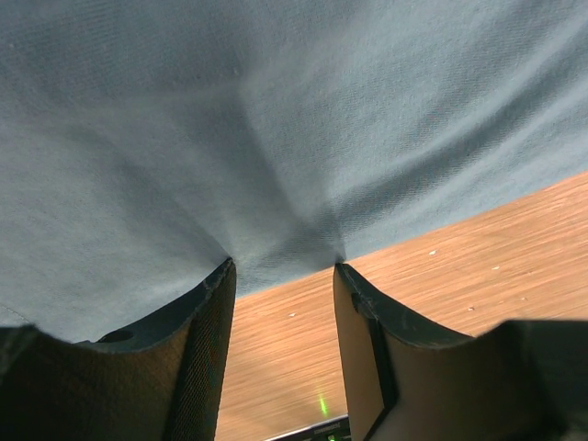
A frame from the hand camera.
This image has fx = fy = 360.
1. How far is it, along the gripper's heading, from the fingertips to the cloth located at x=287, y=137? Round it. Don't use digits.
One centimetre.
